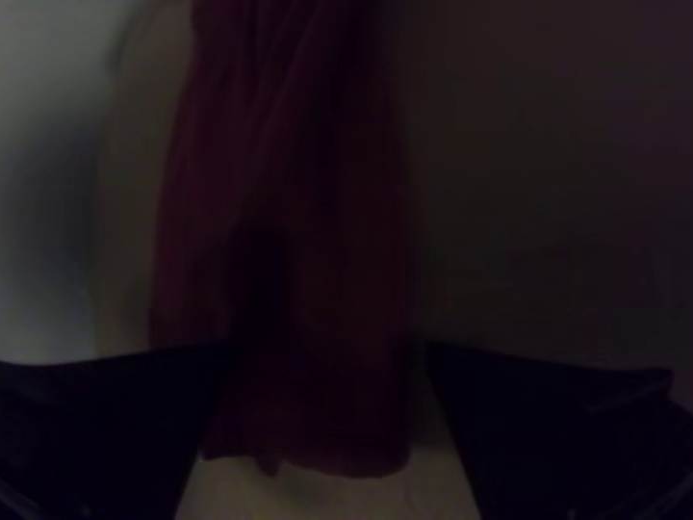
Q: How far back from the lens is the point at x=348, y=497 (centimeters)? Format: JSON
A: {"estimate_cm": 13.8}
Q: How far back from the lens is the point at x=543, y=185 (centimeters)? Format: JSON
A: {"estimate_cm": 9.5}
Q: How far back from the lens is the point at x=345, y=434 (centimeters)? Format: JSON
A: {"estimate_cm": 10.8}
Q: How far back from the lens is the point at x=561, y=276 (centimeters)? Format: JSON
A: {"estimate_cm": 9.2}
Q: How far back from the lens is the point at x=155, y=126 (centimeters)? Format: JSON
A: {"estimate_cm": 25.2}
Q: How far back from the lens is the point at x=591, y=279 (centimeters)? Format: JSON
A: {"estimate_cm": 8.6}
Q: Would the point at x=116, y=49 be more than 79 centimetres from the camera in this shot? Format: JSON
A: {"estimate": false}
